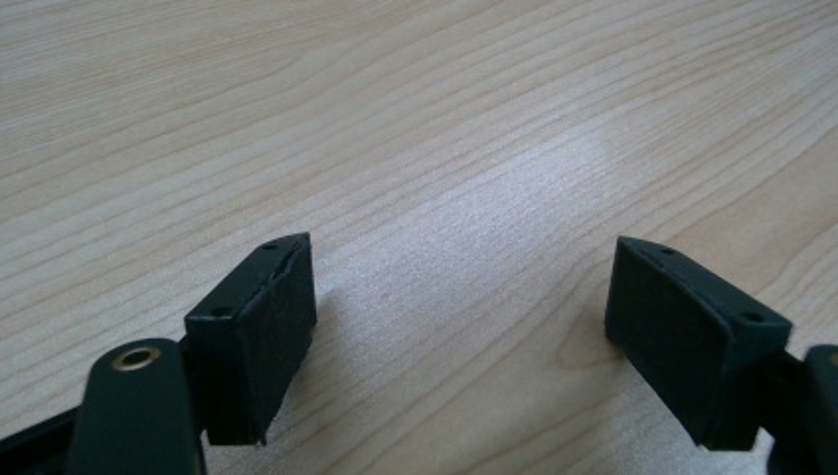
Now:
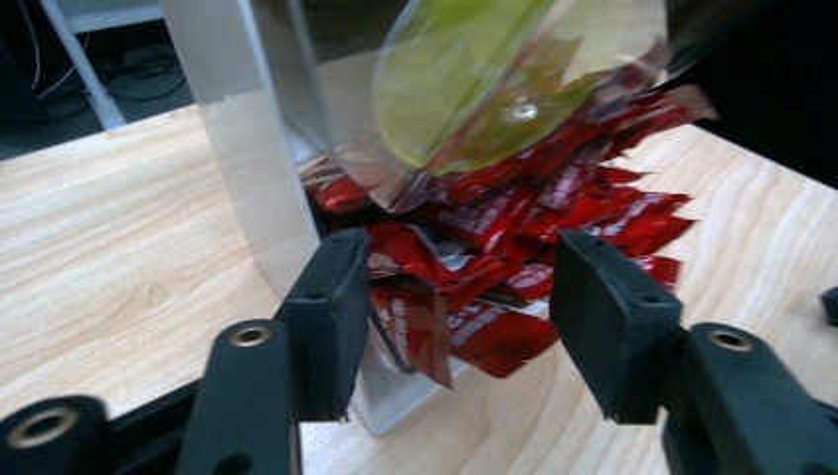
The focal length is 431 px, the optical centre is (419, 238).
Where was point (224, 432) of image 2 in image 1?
on the gripper
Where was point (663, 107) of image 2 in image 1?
out of view
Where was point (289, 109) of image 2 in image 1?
out of view
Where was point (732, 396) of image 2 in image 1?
on the gripper
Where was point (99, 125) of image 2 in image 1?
out of view
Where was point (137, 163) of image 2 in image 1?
out of view
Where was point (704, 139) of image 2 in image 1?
out of view
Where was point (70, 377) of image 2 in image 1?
out of view
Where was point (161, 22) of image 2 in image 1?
out of view
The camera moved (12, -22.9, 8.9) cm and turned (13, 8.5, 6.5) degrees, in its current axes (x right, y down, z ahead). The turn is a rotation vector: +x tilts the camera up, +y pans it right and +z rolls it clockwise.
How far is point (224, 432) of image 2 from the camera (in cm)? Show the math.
In image 1: it moves with the camera, so can't triangulate
Depth by eye: about 5.0 cm
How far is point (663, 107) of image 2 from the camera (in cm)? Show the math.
In image 1: out of view, so can't triangulate
Depth by eye: about 13.2 cm
